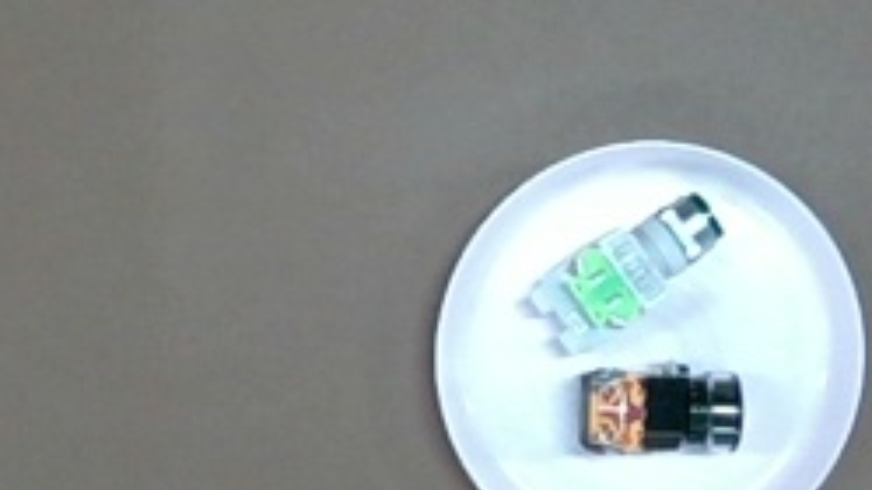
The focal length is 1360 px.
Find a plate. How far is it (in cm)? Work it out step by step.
Pixel: (765, 309)
Edges: (436, 355), (863, 355)
Apparent span = 863 - 436 = 427 px
Physical span ≈ 18.5 cm
Depth = focal length × physical span / apparent span = 1360 × 18.5 / 427 = 58.9 cm
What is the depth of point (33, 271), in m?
0.590
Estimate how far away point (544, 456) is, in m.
0.599
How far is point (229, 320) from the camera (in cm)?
59.4
